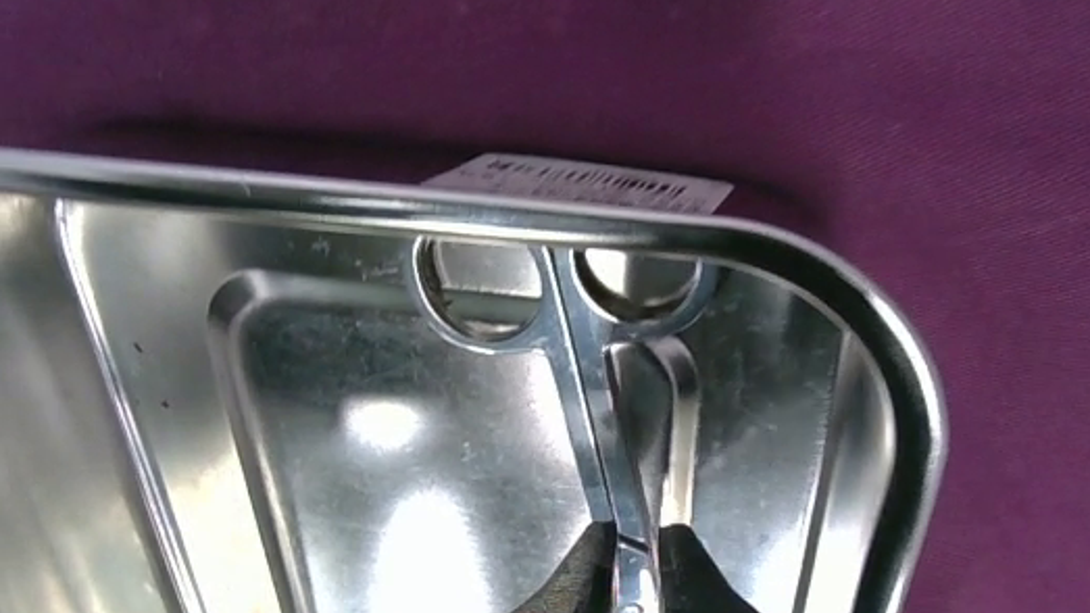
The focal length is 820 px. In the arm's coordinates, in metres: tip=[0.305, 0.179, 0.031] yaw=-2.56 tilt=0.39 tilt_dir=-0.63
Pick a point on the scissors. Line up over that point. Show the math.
Scissors: pixel (570, 330)
Spot straight below the gripper: (650, 492)
Gap right in the image ≈ -0.015 m
Gap up in the image ≈ 0.034 m
Image right, in the arm's axes = (cos(yaw), sin(yaw)) = (cos(-2.56), sin(-2.56)) = (-0.836, -0.549)
Image up, in the arm's axes = (-sin(yaw), cos(yaw)) = (0.549, -0.836)
Move = gap right × image right + gap up × image up = -0.015 × (-0.836, -0.549) + 0.034 × (0.549, -0.836) = (0.031, -0.020) m
Target = tip + move = (0.305, 0.179) + (0.031, -0.020) = (0.336, 0.159) m
Distance to move = √(0.031² + (-0.020)²) = 0.037 m
Lined up before the move (within 0.02 m)? 0.037 ≥ 0.02, so no
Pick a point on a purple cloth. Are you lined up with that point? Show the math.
Purple cloth: pixel (1051, 121)
Spot straight below the gripper: (650, 492)
Gap right in the image ≈ 0.058 m
Gap up in the image ≈ 0.072 m
Image right, in the arm's axes = (cos(yaw), sin(yaw)) = (cos(-2.56), sin(-2.56)) = (-0.836, -0.549)
Image up, in the arm's axes = (-sin(yaw), cos(yaw)) = (0.549, -0.836)
Move = gap right × image right + gap up × image up = 0.058 × (-0.836, -0.549) + 0.072 × (0.549, -0.836) = (-0.009, -0.092) m
Target = tip + move = (0.305, 0.179) + (-0.009, -0.092) = (0.296, 0.087) m
Distance to move = √((-0.009)² + (-0.092)²) = 0.092 m
Lined up (within 0.02 m)? 0.092 ≥ 0.02, so no
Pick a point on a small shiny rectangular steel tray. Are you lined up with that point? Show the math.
Small shiny rectangular steel tray: pixel (315, 420)
Spot straight below the gripper: (650, 492)
Gap right in the image ≈ -0.070 m
Gap up in the image ≈ 0.009 m
Image right, in the arm's axes = (cos(yaw), sin(yaw)) = (cos(-2.56), sin(-2.56)) = (-0.836, -0.549)
Image up, in the arm's axes = (-sin(yaw), cos(yaw)) = (0.549, -0.836)
Move = gap right × image right + gap up × image up = -0.070 × (-0.836, -0.549) + 0.009 × (0.549, -0.836) = (0.063, 0.031) m
Target = tip + move = (0.305, 0.179) + (0.063, 0.031) = (0.368, 0.210) m
Distance to move = √(0.063² + 0.031²) = 0.070 m
Lined up (within 0.02 m)? 0.070 ≥ 0.02, so no
